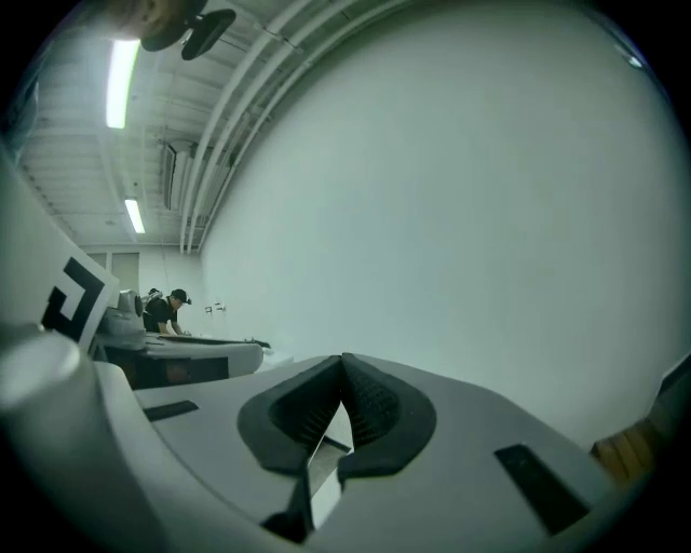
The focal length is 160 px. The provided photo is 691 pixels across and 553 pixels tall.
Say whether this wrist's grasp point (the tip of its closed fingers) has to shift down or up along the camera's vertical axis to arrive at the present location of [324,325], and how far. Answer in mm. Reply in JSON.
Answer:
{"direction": "down", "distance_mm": 215}

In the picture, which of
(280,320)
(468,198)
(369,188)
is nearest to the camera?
(468,198)

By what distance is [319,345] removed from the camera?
0.841 metres

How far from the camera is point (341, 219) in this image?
70.6 cm

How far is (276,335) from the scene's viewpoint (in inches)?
43.32

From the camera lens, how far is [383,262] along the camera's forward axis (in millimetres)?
605

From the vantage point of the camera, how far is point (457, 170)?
419mm

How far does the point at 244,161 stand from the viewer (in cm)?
139.6

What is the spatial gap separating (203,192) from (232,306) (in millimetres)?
1480

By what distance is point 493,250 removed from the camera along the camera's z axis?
1.260 ft

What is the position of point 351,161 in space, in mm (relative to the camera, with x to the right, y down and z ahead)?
(26, -504, 653)

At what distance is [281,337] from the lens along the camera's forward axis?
1066 millimetres

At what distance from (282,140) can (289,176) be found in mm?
392

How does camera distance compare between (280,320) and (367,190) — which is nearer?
(367,190)

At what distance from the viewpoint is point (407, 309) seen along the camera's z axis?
0.559 metres

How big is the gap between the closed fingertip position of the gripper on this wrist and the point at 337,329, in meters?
0.689

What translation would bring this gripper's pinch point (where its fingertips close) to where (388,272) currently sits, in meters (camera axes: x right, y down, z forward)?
(0.165, -0.055, 0.490)

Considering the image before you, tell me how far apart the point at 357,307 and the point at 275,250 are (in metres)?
0.690

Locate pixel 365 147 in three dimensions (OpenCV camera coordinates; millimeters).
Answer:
(86, -548, 606)

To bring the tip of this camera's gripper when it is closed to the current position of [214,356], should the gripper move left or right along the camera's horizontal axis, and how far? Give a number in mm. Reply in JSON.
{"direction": "left", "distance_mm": 79}

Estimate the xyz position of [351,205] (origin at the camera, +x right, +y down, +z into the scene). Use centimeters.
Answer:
(2.5, -29.1, 67.2)

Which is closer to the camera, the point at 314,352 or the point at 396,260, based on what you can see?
the point at 396,260

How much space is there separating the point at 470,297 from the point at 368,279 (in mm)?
368

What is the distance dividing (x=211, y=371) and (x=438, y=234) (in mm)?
592

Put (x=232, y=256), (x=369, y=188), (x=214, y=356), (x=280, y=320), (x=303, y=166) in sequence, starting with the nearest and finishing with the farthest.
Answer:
1. (x=214, y=356)
2. (x=369, y=188)
3. (x=303, y=166)
4. (x=280, y=320)
5. (x=232, y=256)

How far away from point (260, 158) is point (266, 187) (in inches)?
15.33

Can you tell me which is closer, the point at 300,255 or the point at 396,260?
the point at 396,260
